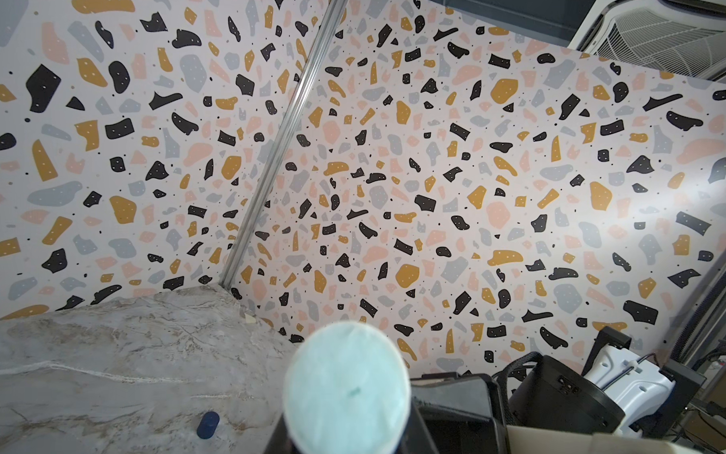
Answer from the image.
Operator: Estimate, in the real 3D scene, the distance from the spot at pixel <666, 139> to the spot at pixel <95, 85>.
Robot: About 105.9 cm.
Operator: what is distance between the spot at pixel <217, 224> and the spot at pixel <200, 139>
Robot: About 22.9 cm.
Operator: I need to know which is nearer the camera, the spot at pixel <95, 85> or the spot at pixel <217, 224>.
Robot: The spot at pixel <95, 85>.
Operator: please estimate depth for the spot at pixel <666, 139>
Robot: About 59.8 cm.
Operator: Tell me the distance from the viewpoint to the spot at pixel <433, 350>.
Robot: About 68.2 cm.
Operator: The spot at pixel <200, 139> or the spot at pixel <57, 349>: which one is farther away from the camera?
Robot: The spot at pixel <200, 139>.
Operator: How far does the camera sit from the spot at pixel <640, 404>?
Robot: About 29.1 cm.
